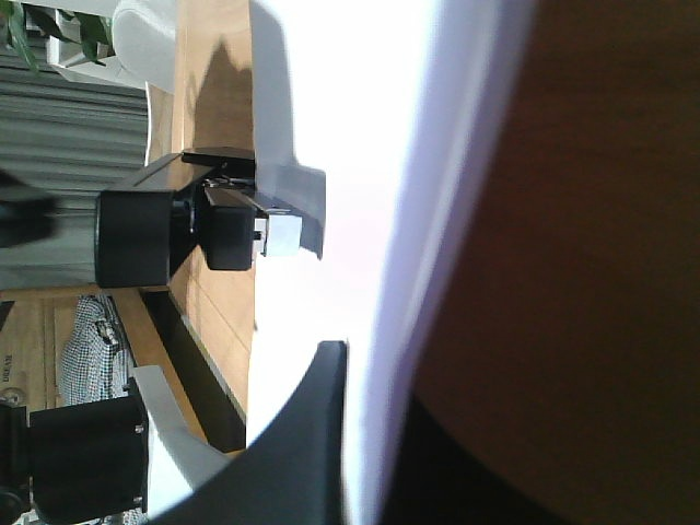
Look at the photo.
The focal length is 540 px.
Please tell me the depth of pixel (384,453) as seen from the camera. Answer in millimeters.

I'd estimate 75 millimeters.

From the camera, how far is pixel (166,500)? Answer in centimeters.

The depth is 43.3 centimeters.

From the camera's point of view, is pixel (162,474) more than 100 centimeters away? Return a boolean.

false

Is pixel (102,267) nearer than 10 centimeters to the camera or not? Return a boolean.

false

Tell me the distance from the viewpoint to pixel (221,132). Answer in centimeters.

I'd estimate 36.9 centimeters.

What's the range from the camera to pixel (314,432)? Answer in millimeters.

I'd estimate 79 millimeters.

